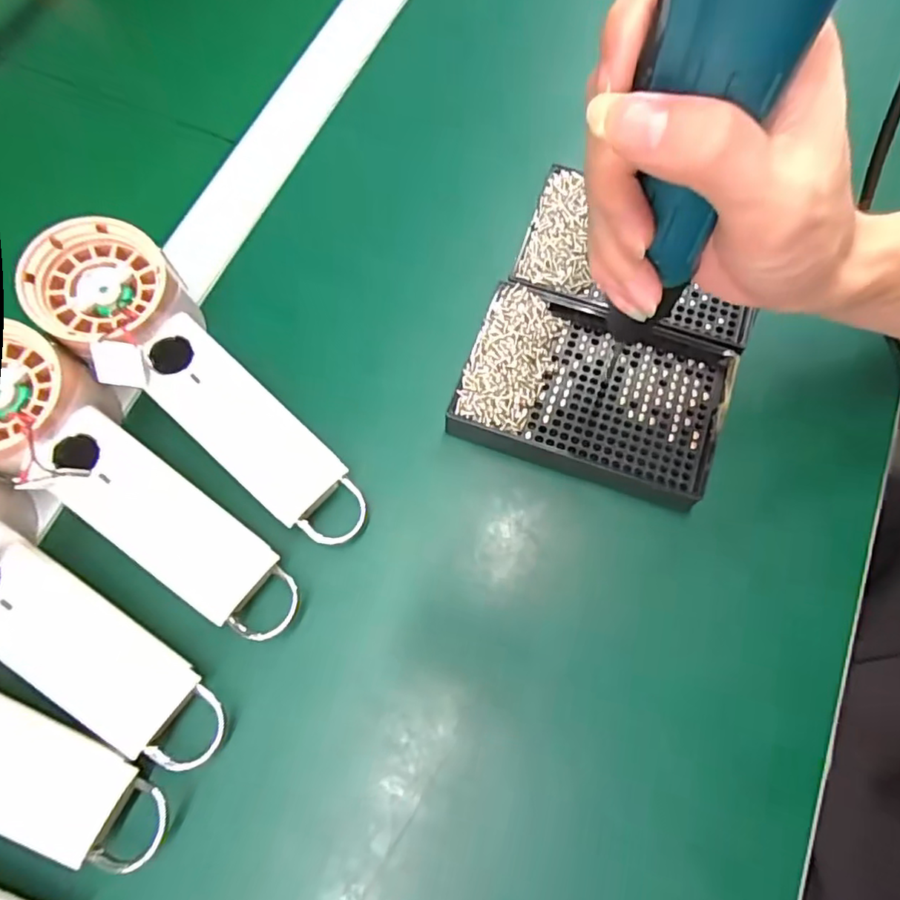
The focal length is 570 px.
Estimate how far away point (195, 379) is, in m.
0.267
